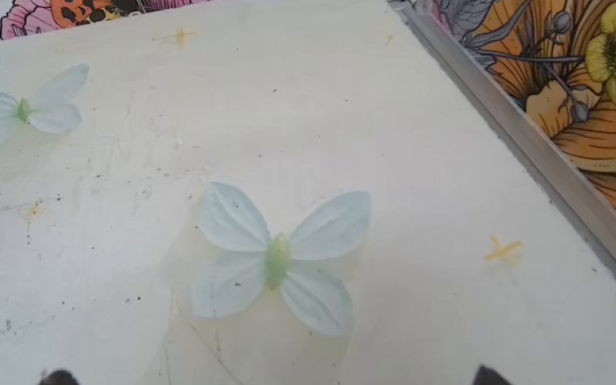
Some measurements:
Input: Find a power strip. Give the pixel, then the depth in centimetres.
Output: I can't spot any power strip.
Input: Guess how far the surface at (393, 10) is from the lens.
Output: About 35.2 centimetres from the camera.
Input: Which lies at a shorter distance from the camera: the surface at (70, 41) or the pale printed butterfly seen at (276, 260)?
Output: The pale printed butterfly seen at (276, 260), by the look of it.
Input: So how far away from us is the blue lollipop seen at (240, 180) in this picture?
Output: I can't find the blue lollipop in this picture.
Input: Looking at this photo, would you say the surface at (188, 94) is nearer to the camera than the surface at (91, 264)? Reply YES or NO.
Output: NO
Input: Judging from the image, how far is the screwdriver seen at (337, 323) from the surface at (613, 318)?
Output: I don't see a screwdriver.
